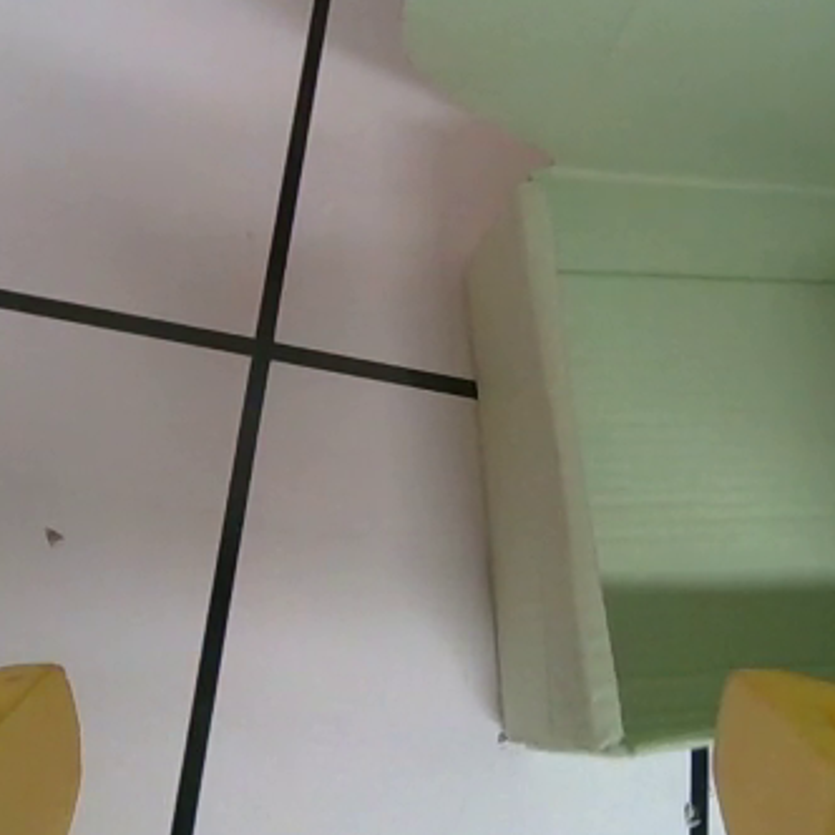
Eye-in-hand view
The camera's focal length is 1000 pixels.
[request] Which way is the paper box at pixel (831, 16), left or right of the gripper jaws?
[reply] From what I can see, right.
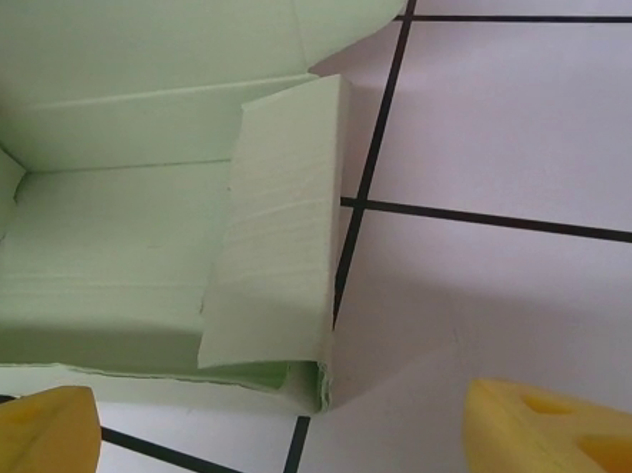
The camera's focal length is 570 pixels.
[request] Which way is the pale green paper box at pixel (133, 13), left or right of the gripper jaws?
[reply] From what I can see, left.
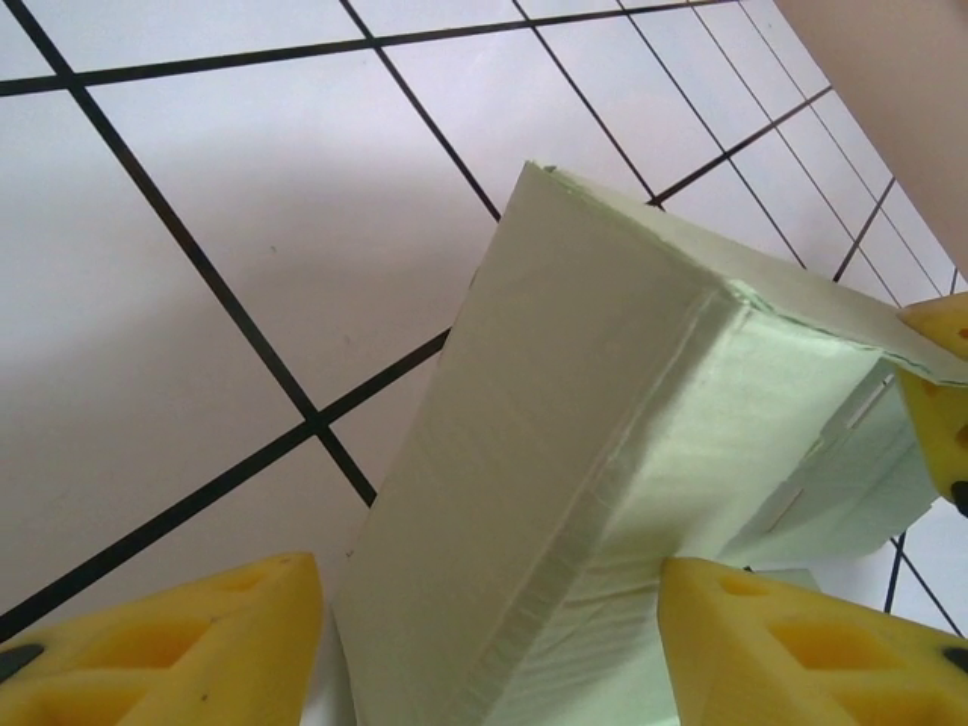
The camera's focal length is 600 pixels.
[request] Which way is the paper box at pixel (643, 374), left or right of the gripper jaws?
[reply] From what I can see, right.
